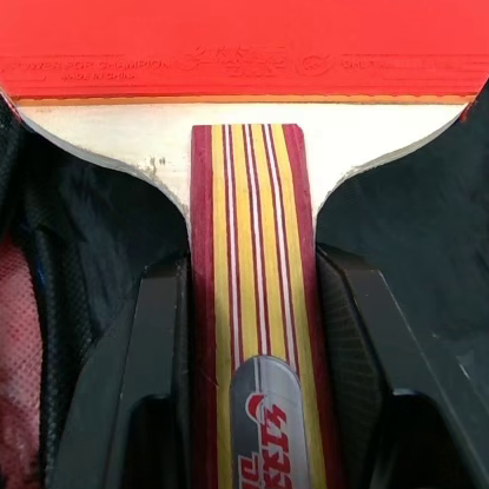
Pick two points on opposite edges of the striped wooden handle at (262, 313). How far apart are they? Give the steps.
True size ≈ 2.1 cm
Endpoints: (197, 315), (318, 313)
Apparent size = √((318 - 197)² + (315 - 313)²) = 121 px
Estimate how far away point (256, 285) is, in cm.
8.2
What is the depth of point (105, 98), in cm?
10.9
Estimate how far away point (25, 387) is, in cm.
9.9
